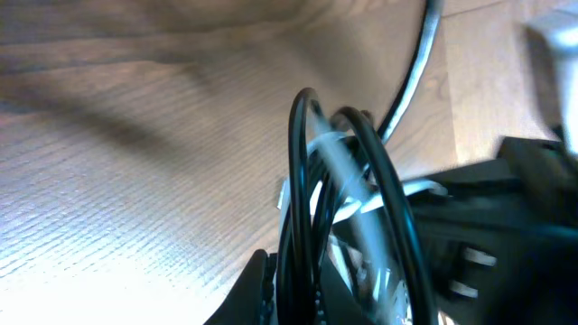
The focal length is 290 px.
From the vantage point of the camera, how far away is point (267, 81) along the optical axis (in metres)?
0.276

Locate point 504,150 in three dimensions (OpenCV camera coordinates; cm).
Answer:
(9.9, -0.6, 13.6)

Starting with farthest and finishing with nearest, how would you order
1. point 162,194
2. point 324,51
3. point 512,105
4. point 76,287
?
point 512,105
point 324,51
point 162,194
point 76,287

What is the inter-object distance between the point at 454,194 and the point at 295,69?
223mm

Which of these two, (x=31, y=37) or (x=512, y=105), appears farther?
(x=512, y=105)

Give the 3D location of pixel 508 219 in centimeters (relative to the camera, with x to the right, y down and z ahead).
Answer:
(7.6, 2.0, 10.2)

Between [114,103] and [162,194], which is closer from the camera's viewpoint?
[114,103]

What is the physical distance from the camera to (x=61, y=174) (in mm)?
164

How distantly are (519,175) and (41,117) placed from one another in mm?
234

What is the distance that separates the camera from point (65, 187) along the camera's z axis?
0.544 ft

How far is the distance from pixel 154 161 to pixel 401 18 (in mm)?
477

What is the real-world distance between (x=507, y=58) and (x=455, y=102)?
0.456 feet

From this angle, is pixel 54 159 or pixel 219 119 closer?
pixel 54 159

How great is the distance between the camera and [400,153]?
0.510 meters

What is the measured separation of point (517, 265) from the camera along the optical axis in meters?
0.100

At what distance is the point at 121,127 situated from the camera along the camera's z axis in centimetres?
18.6

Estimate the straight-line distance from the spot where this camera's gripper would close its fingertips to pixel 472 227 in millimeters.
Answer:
68

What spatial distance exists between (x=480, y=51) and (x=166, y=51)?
2.286 ft

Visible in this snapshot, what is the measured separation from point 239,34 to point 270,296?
22.9 centimetres

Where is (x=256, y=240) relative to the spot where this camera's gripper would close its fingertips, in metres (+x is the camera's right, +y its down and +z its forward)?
(-0.032, 0.038, 0.177)

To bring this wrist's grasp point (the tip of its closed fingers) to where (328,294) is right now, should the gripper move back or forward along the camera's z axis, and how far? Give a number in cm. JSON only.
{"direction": "back", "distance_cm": 3.1}

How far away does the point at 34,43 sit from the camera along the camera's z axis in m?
0.154

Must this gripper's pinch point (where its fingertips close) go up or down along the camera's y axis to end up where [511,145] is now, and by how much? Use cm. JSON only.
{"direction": "up", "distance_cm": 4.2}

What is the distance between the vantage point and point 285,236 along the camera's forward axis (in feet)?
0.283

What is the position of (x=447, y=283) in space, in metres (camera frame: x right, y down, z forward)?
(0.065, 0.050, 0.120)

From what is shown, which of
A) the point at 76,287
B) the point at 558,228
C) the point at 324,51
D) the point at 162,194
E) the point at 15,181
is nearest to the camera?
the point at 558,228

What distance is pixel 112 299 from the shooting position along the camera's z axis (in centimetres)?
18.5
